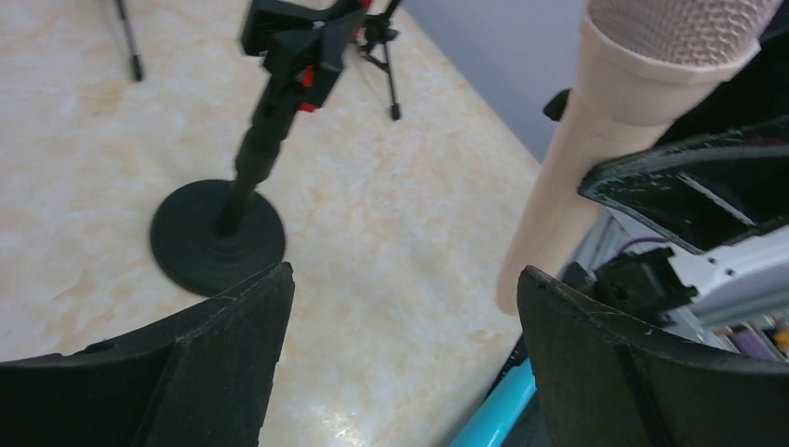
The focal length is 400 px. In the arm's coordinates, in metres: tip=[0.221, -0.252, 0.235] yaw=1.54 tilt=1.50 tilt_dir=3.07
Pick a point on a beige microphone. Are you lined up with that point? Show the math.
Beige microphone: pixel (664, 48)
Spot straight below the gripper: (258, 394)
Offset right in the image ≈ 0.029 m
Offset up in the image ≈ 0.034 m
Image right, in the arm's axes = (cos(yaw), sin(yaw)) = (cos(1.54), sin(1.54)) = (0.031, 1.000)
Image up, in the arm's axes = (-sin(yaw), cos(yaw)) = (-1.000, 0.031)
Move = offset right × image right + offset up × image up = 0.029 × (0.031, 1.000) + 0.034 × (-1.000, 0.031) = (-0.033, 0.030) m
Goal = tip + move = (0.221, -0.252) + (-0.033, 0.030) = (0.188, -0.222) m
Distance to move = √((-0.033)² + 0.030²) = 0.045 m
Lined up (within 0.02 m)? 0.045 ≥ 0.02, so no
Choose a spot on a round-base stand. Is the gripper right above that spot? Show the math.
Round-base stand: pixel (207, 261)
Spot straight below the gripper: (258, 394)
Offset right in the image ≈ -0.064 m
Offset up in the image ≈ 0.091 m
Image right, in the arm's axes = (cos(yaw), sin(yaw)) = (cos(1.54), sin(1.54)) = (0.031, 1.000)
Image up, in the arm's axes = (-sin(yaw), cos(yaw)) = (-1.000, 0.031)
Move = offset right × image right + offset up × image up = -0.064 × (0.031, 1.000) + 0.091 × (-1.000, 0.031) = (-0.093, -0.061) m
Goal = tip + move = (0.221, -0.252) + (-0.093, -0.061) = (0.128, -0.313) m
Distance to move = √((-0.093)² + (-0.061)²) = 0.111 m
Lined up (within 0.02 m)? 0.111 ≥ 0.02, so no
